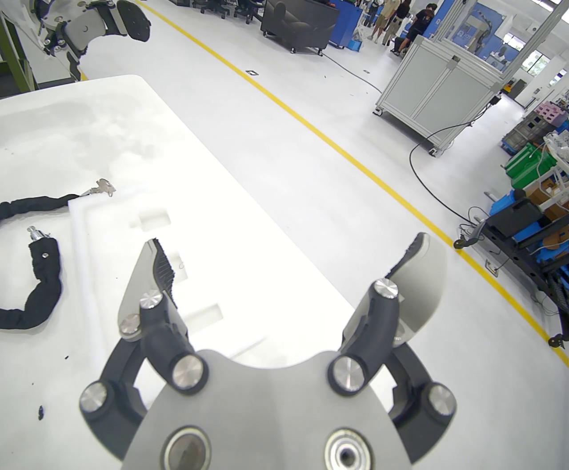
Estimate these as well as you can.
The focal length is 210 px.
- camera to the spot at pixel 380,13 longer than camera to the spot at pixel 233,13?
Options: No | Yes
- Yes
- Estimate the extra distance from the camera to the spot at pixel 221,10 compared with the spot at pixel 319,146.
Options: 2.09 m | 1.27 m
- 1.27 m
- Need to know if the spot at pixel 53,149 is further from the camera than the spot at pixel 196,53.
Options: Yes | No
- No
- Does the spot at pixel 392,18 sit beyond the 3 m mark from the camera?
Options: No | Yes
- Yes
